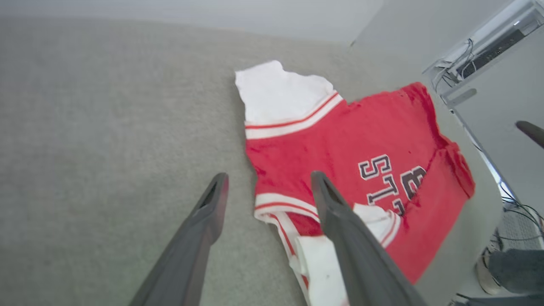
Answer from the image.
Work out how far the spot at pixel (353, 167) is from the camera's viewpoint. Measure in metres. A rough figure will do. 0.27 m
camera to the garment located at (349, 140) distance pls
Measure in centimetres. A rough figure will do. 28 cm
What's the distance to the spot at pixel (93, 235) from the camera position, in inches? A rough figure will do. 6 in
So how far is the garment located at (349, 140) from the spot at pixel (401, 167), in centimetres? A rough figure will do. 10 cm
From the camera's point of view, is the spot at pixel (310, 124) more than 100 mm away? yes
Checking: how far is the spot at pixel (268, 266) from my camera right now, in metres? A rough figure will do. 0.19 m
